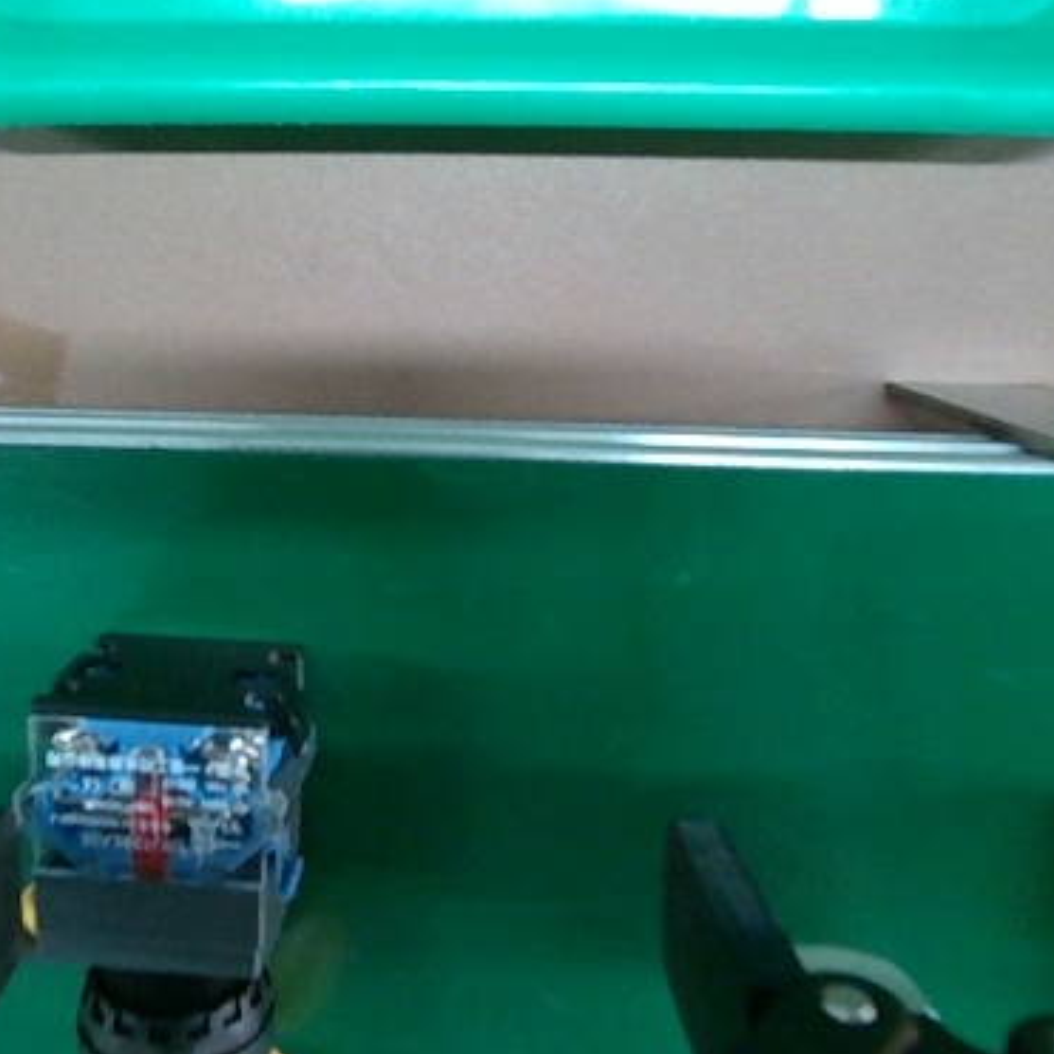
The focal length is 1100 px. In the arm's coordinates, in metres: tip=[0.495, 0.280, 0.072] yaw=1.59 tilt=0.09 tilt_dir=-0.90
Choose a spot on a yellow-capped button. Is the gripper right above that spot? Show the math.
Yellow-capped button: pixel (169, 796)
Where the gripper would land: (360, 813)
Gap right in the image ≈ -0.022 m
Gap up in the image ≈ 0.017 m
Image right, in the arm's axes = (cos(yaw), sin(yaw)) = (cos(1.59), sin(1.59)) = (-0.019, 1.000)
Image up, in the arm's axes = (-sin(yaw), cos(yaw)) = (-1.000, -0.019)
Move = gap right · image right + gap up · image up = -0.022 · (-0.019, 1.000) + 0.017 · (-1.000, -0.019) = (-0.017, -0.022) m
Goal = tip + move = (0.495, 0.280) + (-0.017, -0.022) = (0.478, 0.258) m
Length of the move = √((-0.017)² + (-0.022)²) = 0.028 m
Lined up (within 0.02 m)? 0.028 ≥ 0.02, so no
